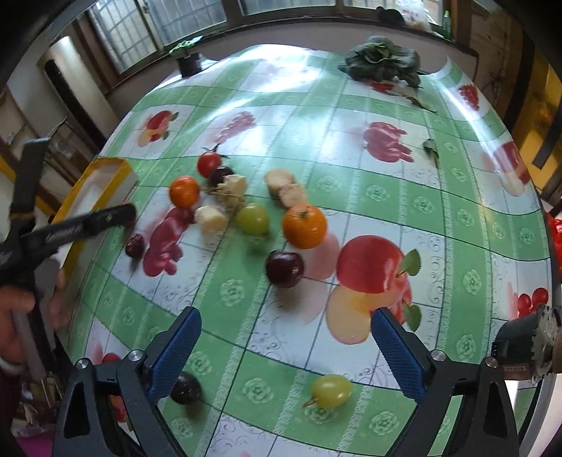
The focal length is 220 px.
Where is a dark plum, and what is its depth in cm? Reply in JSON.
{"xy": [284, 269], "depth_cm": 15.5}
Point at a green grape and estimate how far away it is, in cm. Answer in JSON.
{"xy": [331, 390], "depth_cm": 11.3}
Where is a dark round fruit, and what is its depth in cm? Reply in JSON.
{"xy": [185, 387], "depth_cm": 13.0}
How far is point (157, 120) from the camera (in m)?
0.324
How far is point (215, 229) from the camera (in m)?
0.194
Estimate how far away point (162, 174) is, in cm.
27.3
